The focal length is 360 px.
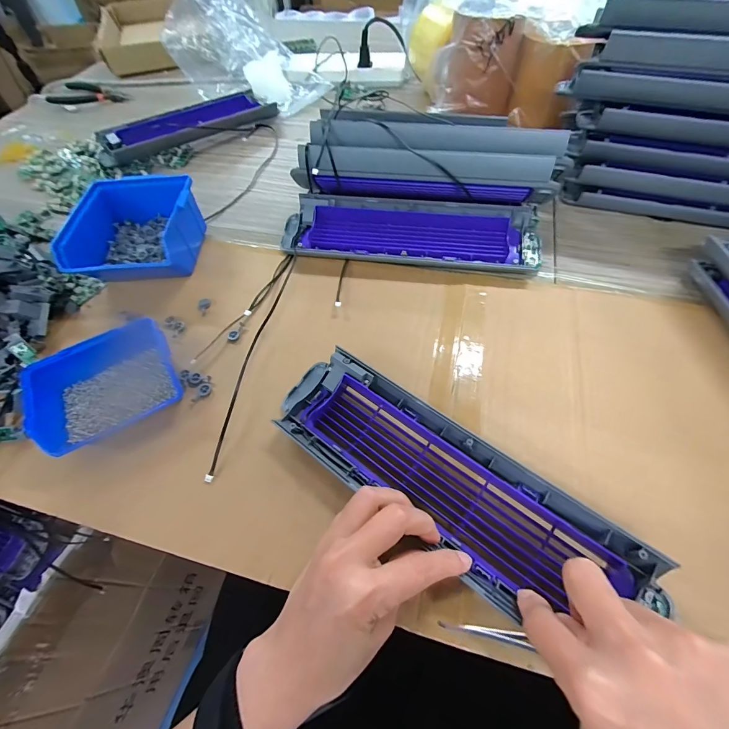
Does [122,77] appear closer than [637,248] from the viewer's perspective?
No

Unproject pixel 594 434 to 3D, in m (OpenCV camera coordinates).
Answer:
(0.186, 0.057, 0.290)

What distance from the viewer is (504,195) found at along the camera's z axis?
0.406 m

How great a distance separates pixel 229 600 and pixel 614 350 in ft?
1.772

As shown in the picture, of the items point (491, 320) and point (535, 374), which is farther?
point (491, 320)

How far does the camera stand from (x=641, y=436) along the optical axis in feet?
0.929

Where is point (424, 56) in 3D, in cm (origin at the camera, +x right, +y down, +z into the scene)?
(9.9, -50.8, 59.0)

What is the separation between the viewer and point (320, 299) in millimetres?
380

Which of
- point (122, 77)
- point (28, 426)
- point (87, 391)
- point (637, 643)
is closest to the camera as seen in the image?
point (637, 643)

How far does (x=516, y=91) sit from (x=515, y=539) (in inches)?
24.62

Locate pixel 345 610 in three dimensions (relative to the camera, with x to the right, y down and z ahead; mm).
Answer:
(-10, 126, 183)

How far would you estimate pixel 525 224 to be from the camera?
0.410 metres

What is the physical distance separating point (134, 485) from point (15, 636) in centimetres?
35.4

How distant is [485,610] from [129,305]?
17.34 inches

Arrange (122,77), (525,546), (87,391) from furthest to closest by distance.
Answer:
(122,77) → (87,391) → (525,546)

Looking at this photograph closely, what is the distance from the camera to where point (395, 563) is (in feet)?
0.660

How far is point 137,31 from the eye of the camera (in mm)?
1055

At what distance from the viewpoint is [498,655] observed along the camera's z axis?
22.0 cm

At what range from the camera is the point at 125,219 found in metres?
0.447

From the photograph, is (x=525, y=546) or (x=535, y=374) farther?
(x=535, y=374)

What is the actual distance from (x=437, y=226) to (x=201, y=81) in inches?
23.22

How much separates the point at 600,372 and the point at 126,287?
50.1 cm

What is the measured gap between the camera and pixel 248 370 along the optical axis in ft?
1.114
